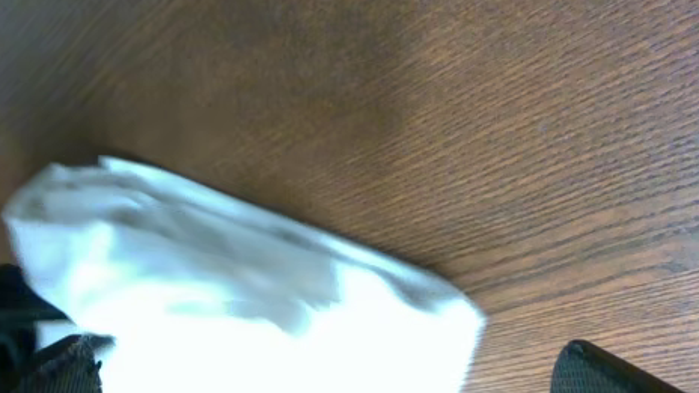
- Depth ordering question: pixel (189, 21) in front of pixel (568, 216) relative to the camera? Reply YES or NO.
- NO
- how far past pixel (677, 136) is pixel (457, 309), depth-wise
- approx. 4.9 centimeters
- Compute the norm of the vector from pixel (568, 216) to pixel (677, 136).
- approx. 4.1 centimeters
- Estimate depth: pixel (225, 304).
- approx. 22.2 centimeters
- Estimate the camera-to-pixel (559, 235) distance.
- approx. 18.0 centimeters
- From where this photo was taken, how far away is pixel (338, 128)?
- approx. 20.3 centimeters
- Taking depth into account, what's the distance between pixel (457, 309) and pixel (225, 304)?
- approx. 10.2 centimeters
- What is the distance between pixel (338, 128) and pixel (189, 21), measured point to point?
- approx. 8.7 centimeters
